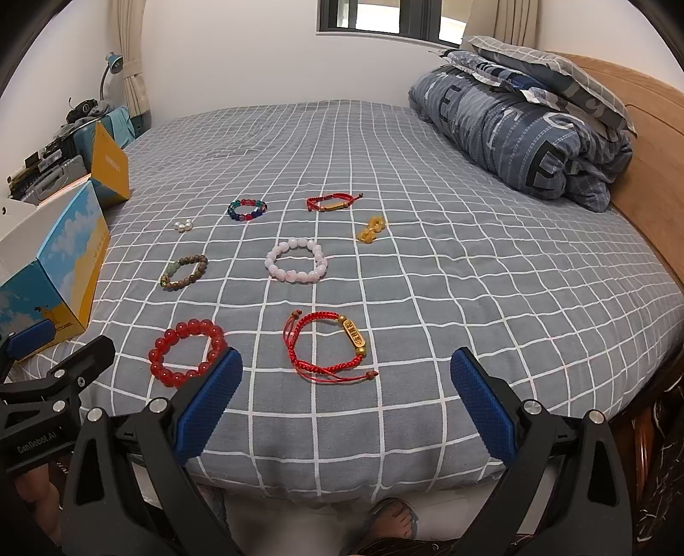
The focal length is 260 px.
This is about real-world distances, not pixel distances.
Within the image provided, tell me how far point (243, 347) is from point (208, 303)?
2.77 inches

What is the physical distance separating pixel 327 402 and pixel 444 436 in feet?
0.300

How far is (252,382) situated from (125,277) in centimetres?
24.7

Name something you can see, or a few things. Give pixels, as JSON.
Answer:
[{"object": "red cord bracelet", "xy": [326, 347]}, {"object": "red bead bracelet", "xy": [187, 352]}]

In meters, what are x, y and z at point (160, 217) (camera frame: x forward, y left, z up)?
(0.362, 0.326, 0.105)

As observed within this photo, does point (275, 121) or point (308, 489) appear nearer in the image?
point (308, 489)

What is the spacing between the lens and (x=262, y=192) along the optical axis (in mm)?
426

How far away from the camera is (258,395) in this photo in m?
0.175

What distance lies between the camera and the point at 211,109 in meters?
1.000

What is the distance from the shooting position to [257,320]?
226 mm

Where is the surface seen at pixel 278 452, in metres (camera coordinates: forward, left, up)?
(0.151, 0.050, -0.123)

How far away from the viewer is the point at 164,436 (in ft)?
0.163

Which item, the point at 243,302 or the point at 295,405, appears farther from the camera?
the point at 243,302

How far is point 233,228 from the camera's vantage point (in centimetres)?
33.5

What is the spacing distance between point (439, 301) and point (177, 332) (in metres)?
0.257

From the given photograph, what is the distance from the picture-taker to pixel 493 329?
0.755ft

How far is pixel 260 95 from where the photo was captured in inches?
39.05

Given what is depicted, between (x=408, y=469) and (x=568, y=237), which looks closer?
(x=408, y=469)
